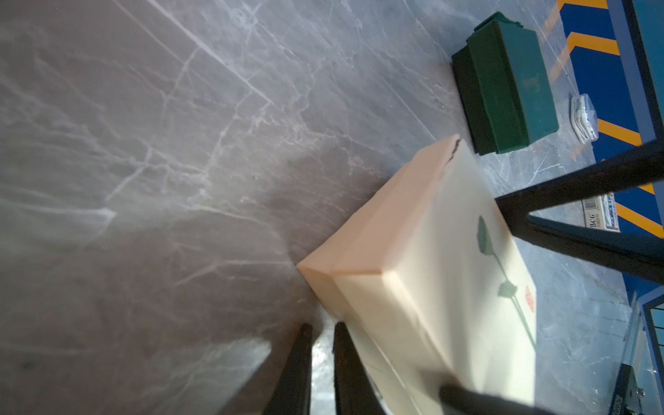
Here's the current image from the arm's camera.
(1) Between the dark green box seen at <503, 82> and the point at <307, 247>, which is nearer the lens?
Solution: The point at <307, 247>
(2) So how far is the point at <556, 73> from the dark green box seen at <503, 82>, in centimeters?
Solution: Approx. 32.5 cm
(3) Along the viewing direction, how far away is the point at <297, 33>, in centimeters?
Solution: Approx. 11.6 cm
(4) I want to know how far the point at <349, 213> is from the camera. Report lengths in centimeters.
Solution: Approx. 11.9 cm
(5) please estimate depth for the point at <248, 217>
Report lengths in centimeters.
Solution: Approx. 9.3 cm
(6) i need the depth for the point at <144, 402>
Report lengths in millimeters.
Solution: Approx. 70 mm
